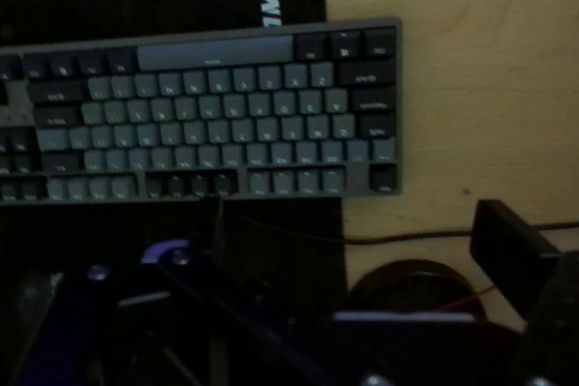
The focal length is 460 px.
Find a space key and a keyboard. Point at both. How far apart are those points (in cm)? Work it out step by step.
Space key: pixel (266, 50), depth ≈ 33.5 cm
Keyboard: pixel (249, 113), depth ≈ 35.3 cm
Difference in the image plane ≈ 4.6 cm
Depth difference = 35.3 - 33.5 = 1.8 cm
Total distance = sqrt(difference in the image plane^2 + depth difference^2) = sqrt(4.6^2 + 1.8^2) = 4.9 cm
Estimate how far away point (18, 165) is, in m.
0.386
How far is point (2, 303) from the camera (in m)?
0.483
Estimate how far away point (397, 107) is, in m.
0.337
